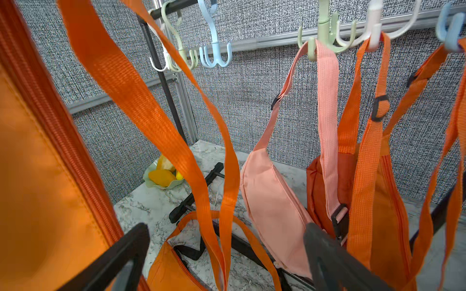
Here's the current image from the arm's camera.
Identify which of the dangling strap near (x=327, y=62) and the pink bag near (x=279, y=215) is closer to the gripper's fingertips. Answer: dangling strap
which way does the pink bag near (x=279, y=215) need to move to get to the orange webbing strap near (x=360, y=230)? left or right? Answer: right
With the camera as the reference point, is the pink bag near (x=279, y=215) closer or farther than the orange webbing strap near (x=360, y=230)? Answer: farther
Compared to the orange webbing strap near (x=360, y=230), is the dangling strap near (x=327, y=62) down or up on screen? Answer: up
